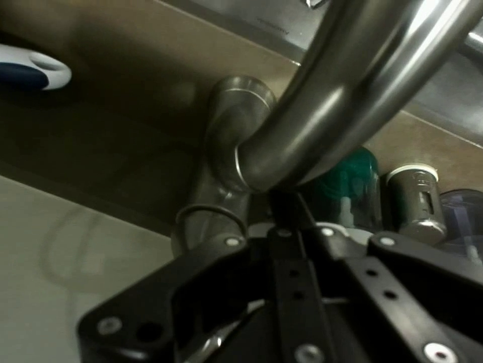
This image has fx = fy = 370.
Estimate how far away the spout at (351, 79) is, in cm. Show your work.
Real size ≈ 3.3 cm
Edges: (310, 44), (394, 115)
Size in the image = √((394 − 310)² + (115 − 44)²) = 110 px
Distance from the camera = focal length × real size / size in the image = 370 × 3.3 / 110 = 11.1 cm
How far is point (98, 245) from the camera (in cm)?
32.6
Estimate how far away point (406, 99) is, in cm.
10.4
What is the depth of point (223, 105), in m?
0.304
